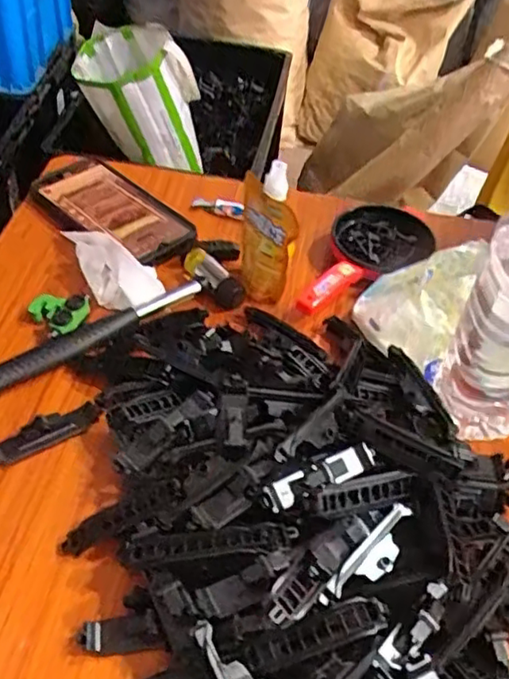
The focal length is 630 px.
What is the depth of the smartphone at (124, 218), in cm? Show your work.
Edges: (47, 172), (171, 257)
Physical span across the line of sight ≈ 13.9 cm
Apparent span = √((171 − 47)² + (257 − 172)²) = 150 px
Depth = focal length × physical span ÷ apparent span = 630 × 13.9 ÷ 150 = 58.4 cm
